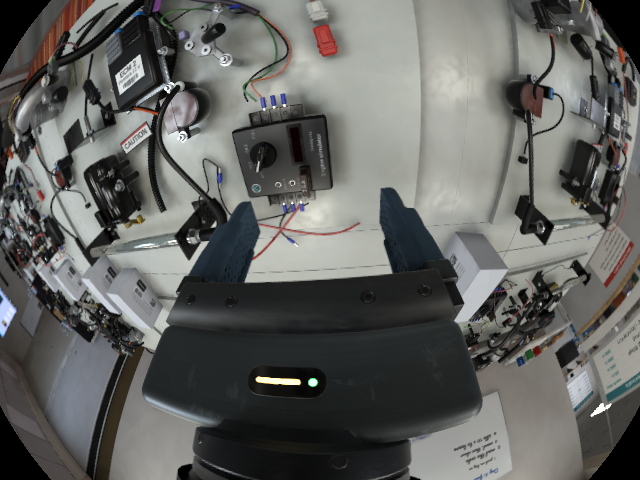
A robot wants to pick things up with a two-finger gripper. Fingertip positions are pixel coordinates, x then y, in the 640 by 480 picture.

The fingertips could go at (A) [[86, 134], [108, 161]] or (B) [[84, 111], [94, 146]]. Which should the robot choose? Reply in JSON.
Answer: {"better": "B", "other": "finger_hits_object"}

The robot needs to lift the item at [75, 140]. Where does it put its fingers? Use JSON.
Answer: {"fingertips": [[80, 118], [88, 147]]}

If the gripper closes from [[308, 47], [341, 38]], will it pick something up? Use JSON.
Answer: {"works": true}

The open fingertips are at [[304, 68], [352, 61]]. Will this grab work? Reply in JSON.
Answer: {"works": false, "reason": "slips"}

